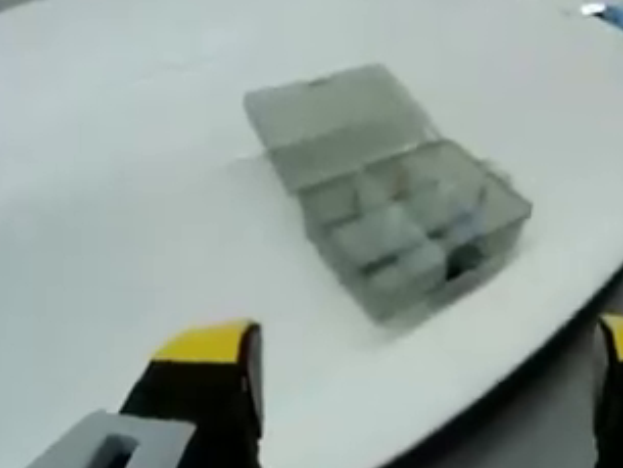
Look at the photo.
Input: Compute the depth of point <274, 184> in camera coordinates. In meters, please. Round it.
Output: approximately 0.42 m
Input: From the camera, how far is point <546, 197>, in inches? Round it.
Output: approximately 16 in
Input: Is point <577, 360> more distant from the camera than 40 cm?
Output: nope
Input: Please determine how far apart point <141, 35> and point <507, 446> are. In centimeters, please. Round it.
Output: approximately 78 cm
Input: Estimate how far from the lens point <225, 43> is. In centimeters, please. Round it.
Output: approximately 65 cm
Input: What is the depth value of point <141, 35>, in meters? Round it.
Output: approximately 0.68 m
